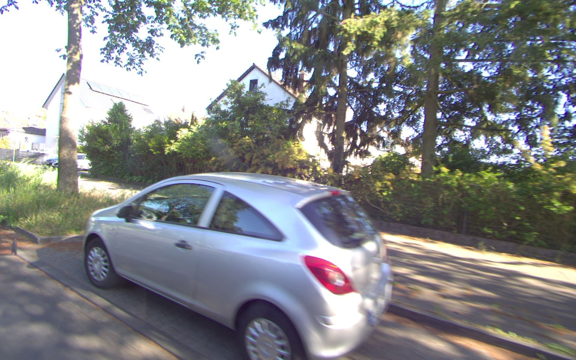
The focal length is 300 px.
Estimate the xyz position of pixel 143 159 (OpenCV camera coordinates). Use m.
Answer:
(-7.35, -1.40, 14.88)

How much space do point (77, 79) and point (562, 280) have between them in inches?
406

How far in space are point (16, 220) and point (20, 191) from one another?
104cm

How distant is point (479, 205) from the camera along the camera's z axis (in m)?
7.16

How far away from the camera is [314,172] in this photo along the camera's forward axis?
9.76 m

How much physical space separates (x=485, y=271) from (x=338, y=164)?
7.04 meters

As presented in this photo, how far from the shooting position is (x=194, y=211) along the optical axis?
144 inches

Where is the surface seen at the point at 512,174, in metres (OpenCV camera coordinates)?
(7.15, -0.42, 9.48)

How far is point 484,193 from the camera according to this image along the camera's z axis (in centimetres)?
736

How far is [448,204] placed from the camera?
8.41 meters

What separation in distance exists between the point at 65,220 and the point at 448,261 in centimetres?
746

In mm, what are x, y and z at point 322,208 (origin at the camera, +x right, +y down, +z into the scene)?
(283, 173, 2545)

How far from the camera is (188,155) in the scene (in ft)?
37.8

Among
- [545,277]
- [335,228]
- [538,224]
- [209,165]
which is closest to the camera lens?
[335,228]

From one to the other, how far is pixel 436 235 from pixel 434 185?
6.55 ft

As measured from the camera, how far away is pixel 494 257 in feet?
20.9

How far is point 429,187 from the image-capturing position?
9.22 meters

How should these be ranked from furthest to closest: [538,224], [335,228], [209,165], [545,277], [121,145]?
[121,145] → [209,165] → [538,224] → [545,277] → [335,228]

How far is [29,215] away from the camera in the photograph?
5.41 m

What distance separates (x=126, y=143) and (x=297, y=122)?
917 centimetres

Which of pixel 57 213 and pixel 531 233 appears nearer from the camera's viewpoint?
pixel 57 213

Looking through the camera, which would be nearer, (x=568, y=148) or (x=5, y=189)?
(x=5, y=189)

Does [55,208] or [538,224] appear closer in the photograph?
[55,208]
